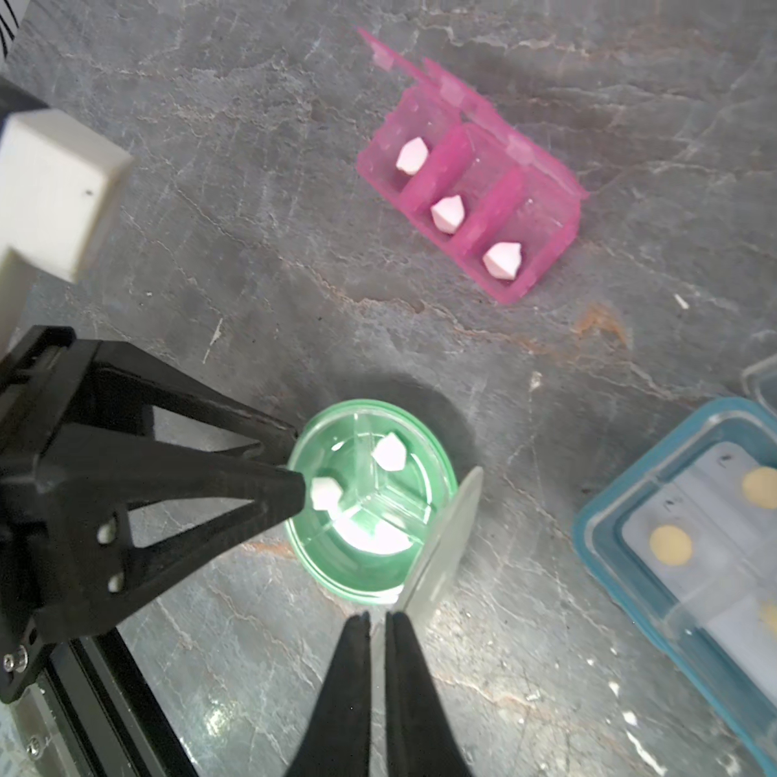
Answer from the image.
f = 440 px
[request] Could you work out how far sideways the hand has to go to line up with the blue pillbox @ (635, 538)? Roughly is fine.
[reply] 0.08 metres right.
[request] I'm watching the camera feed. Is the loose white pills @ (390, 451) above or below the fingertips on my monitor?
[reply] Above.
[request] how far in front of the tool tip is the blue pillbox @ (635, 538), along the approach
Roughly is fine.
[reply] Approximately 0.05 metres.
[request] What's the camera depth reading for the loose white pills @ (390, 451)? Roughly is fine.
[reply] Approximately 0.17 metres.
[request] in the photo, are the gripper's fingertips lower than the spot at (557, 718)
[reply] No.
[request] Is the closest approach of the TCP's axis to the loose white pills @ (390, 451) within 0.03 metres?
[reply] Yes.
